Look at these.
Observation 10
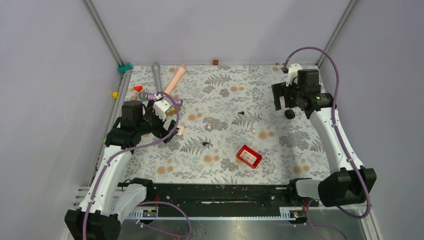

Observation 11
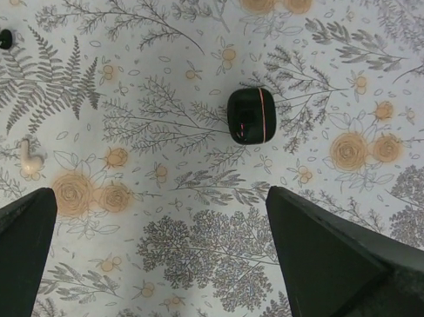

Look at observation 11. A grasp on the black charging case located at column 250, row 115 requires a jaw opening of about 4cm.
